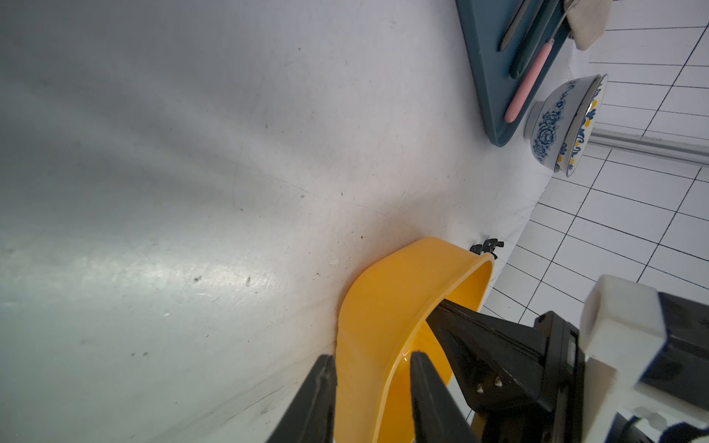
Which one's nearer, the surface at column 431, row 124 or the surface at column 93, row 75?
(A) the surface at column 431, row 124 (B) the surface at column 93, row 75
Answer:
B
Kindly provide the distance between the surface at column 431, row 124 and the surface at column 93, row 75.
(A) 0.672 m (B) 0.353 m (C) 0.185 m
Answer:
C
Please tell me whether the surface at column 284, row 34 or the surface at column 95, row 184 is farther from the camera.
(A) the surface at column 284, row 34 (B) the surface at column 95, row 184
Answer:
A
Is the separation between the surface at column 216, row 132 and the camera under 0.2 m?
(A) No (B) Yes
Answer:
B
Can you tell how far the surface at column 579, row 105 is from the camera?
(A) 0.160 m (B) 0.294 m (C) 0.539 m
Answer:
B
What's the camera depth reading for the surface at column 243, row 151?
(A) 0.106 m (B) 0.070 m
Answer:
A
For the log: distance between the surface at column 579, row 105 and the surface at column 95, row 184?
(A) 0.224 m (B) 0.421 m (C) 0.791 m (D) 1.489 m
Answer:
B
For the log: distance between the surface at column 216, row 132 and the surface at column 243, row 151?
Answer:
0.012 m
